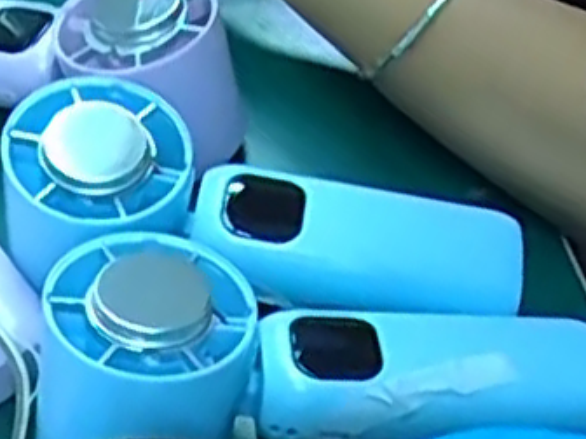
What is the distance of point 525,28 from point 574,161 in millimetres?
43

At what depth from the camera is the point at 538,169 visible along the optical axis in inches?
13.59

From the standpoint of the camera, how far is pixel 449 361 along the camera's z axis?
0.287m

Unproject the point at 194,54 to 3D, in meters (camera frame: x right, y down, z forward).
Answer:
(-0.030, -0.051, 0.333)

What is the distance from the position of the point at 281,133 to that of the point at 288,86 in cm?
1.8

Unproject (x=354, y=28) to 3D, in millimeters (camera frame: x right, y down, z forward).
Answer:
(20, -63, 361)

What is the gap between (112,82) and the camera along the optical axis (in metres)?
0.323

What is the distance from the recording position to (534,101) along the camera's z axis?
330 millimetres

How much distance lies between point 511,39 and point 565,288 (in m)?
0.081

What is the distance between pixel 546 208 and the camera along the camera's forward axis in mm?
355

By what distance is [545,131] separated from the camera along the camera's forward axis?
334 mm

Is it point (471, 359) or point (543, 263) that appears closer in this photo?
point (471, 359)

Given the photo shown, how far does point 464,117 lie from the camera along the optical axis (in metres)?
0.352

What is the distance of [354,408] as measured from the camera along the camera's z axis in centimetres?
27.9

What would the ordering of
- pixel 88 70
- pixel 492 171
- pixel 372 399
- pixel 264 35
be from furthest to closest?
pixel 264 35 > pixel 492 171 > pixel 88 70 > pixel 372 399

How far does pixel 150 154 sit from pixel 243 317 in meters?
0.062

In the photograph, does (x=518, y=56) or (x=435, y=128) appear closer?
(x=518, y=56)

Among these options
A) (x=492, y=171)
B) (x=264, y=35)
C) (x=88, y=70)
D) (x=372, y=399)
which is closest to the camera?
(x=372, y=399)

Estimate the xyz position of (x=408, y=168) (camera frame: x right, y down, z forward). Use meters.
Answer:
(0.040, -0.018, 0.381)

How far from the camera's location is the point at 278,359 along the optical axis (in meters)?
0.286

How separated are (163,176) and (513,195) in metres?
0.120

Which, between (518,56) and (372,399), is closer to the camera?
(372,399)
